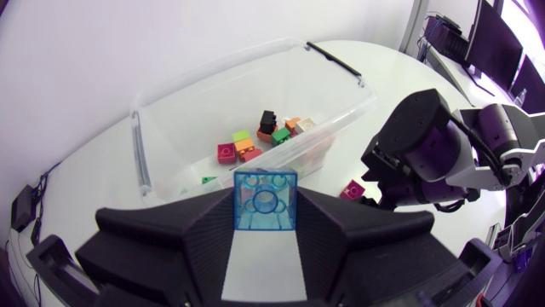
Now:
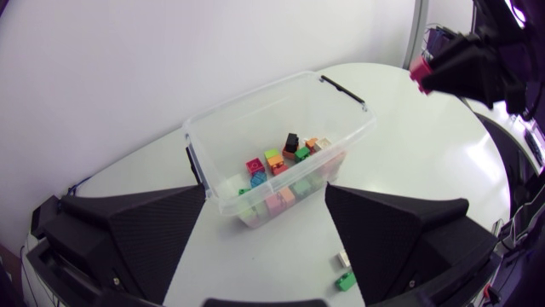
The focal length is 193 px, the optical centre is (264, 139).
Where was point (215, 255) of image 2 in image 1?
hidden
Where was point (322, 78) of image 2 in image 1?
[308, 45]
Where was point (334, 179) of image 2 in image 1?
[318, 168]
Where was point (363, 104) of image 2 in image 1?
[359, 78]
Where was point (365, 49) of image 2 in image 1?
[360, 27]
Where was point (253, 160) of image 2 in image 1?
[225, 142]
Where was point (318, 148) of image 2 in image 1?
[300, 130]
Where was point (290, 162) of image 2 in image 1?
[266, 145]
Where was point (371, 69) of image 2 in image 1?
[366, 48]
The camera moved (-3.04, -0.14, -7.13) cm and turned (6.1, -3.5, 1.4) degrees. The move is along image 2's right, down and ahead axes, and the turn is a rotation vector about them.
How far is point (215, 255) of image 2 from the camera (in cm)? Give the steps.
Same point in image 1: hidden, so can't triangulate
Estimated depth ≈ 31.3 cm
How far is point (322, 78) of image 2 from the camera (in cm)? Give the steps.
Same point in image 1: (308, 45)
Lens distortion: too large to triangulate
Estimated depth ≈ 35.5 cm
